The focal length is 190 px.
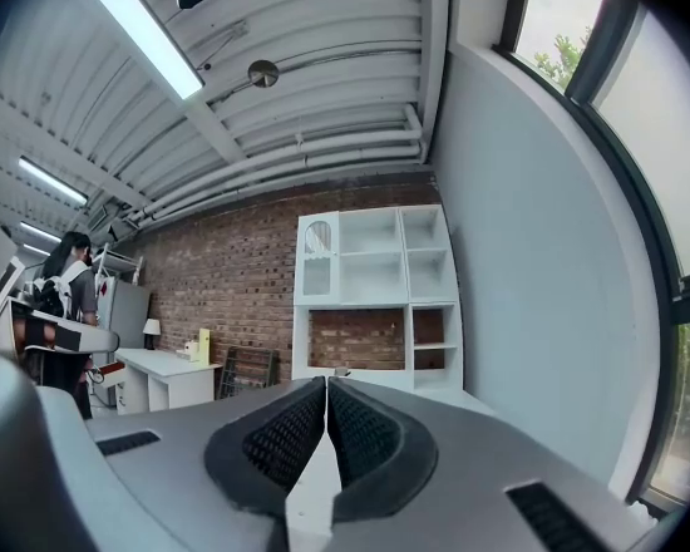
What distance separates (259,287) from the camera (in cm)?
158.8

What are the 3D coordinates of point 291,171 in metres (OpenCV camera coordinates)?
(-0.508, -1.039, 1.701)

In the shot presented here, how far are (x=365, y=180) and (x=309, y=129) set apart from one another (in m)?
0.75

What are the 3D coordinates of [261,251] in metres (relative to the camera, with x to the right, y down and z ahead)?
(-0.788, -0.240, 1.693)

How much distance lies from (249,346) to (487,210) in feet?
6.47

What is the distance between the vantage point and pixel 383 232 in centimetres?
147.8

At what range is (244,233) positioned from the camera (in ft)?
5.87

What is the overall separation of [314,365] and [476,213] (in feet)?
5.02

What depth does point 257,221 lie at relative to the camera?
1.81 meters

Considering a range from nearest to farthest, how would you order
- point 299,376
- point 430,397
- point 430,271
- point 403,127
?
point 430,397 → point 299,376 → point 430,271 → point 403,127

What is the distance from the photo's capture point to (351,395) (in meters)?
0.09

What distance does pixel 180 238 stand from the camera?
196.3cm

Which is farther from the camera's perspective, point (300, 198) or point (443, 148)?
point (300, 198)

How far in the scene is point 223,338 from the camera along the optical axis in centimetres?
149.4

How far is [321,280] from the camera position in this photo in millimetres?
1183

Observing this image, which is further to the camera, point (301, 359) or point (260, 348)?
point (260, 348)

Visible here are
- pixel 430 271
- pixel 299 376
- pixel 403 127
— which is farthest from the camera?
pixel 403 127

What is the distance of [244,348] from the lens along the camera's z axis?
1446mm

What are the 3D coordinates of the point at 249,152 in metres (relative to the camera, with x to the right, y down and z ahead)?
(-1.038, -1.398, 1.764)

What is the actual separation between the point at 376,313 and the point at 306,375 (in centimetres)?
68.5

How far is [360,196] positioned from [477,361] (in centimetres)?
161.7

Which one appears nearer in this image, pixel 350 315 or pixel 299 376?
pixel 299 376

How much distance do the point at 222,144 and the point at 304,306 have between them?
1783mm
